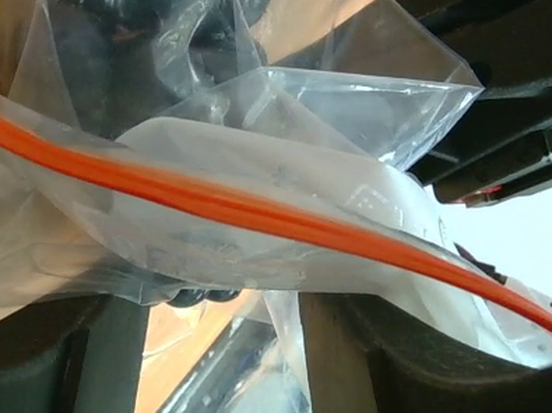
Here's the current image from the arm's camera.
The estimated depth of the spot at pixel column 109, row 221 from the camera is 9 centimetres.
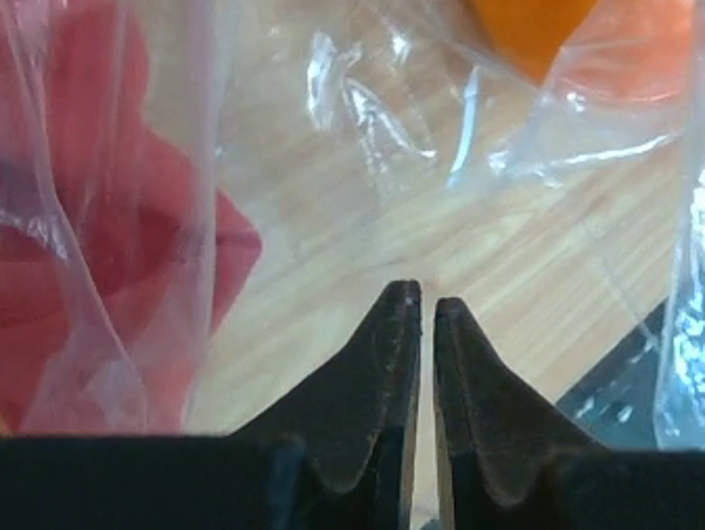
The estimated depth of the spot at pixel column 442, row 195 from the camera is 22 centimetres.
